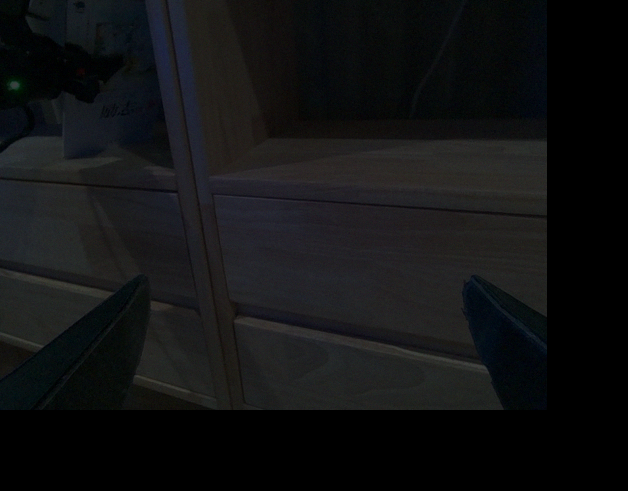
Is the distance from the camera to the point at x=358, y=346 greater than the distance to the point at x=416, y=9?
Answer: nope
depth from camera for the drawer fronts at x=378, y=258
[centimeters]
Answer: It's 34.7 centimeters away.
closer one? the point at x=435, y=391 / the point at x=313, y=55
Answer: The point at x=435, y=391 is closest.
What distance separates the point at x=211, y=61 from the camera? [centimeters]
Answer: I'd estimate 36.8 centimeters.
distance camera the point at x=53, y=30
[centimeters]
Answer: 39.2 centimeters, roughly.
